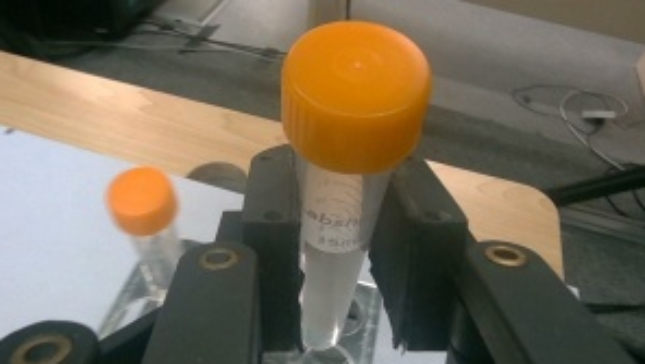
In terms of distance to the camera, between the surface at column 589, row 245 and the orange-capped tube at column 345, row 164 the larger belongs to the surface at column 589, row 245.
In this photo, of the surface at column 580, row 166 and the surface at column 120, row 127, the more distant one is the surface at column 580, row 166.
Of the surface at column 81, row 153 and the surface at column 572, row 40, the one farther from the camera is the surface at column 572, row 40.
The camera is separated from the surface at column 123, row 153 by 36.1 centimeters.
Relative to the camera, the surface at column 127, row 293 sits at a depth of 26.0 centimeters.
